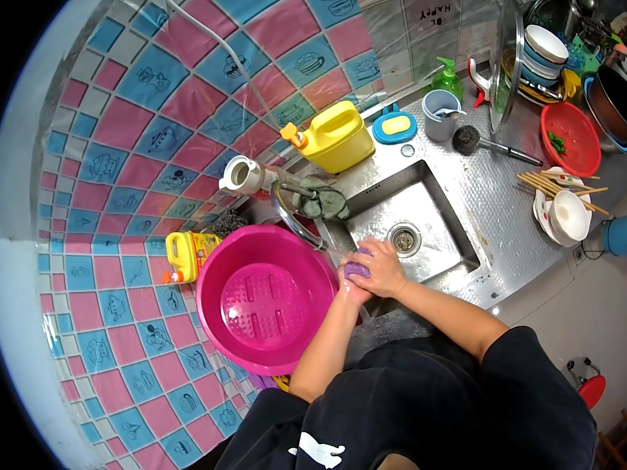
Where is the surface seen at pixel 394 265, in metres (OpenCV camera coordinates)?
(0.168, 0.065, 0.482)

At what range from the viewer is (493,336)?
0.274m

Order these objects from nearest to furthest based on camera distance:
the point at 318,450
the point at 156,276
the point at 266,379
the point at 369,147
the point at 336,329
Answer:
1. the point at 318,450
2. the point at 336,329
3. the point at 369,147
4. the point at 156,276
5. the point at 266,379

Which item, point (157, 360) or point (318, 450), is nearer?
point (318, 450)

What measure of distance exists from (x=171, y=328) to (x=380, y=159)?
755mm

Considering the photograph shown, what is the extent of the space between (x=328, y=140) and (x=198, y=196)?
37.1cm

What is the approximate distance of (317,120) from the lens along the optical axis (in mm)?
429

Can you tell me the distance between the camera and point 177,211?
1.995 ft

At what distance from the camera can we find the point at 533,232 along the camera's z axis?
1.379 ft

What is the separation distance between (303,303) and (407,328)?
0.373m

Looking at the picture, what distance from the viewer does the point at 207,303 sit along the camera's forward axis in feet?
1.960

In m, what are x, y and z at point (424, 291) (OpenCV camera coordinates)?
(0.219, 0.114, 0.435)

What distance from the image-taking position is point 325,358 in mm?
403

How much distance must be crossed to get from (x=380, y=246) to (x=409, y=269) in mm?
267

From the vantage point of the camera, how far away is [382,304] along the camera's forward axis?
2.264 feet

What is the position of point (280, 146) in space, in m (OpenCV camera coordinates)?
(-0.089, -0.226, 0.589)

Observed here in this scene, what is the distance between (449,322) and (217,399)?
658 millimetres

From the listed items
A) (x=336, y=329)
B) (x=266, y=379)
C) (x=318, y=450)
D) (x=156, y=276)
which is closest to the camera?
(x=318, y=450)

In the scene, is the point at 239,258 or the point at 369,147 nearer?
the point at 369,147

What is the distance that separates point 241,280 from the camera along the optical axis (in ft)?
2.589

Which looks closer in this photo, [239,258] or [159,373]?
[159,373]

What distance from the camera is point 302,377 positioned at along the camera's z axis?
1.250 feet

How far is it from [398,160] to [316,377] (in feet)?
1.752
